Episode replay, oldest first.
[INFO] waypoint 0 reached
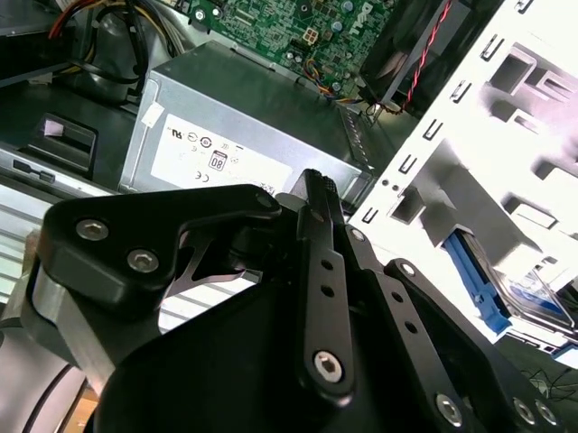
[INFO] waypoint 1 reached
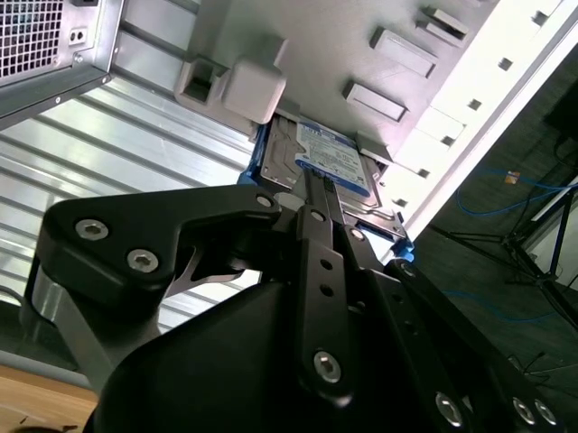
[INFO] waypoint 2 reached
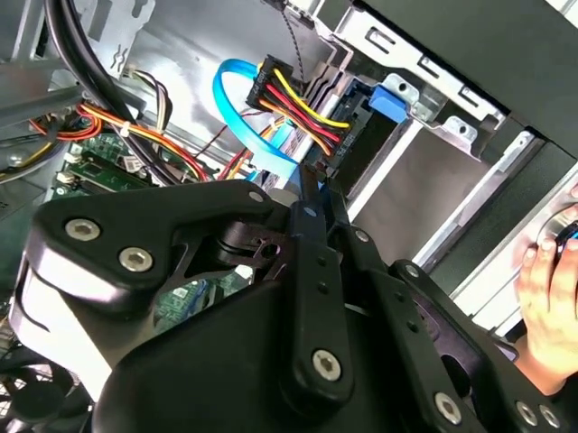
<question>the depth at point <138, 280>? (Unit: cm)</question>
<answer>6.8 cm</answer>
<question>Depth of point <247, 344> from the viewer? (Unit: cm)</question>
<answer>7.1 cm</answer>
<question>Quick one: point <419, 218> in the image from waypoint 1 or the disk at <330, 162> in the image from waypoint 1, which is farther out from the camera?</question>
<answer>Point <419, 218> in the image from waypoint 1</answer>
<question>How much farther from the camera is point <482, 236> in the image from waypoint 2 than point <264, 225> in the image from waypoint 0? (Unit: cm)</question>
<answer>5.7 cm</answer>
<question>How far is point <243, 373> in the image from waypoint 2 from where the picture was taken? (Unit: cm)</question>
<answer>6.5 cm</answer>
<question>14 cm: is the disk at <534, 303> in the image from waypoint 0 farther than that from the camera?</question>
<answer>Yes</answer>
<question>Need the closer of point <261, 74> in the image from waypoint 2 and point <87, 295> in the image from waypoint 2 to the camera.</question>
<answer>Point <87, 295> in the image from waypoint 2</answer>
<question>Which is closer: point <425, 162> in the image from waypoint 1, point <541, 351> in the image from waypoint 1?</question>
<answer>Point <425, 162> in the image from waypoint 1</answer>
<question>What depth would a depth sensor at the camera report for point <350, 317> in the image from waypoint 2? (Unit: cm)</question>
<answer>9.0 cm</answer>
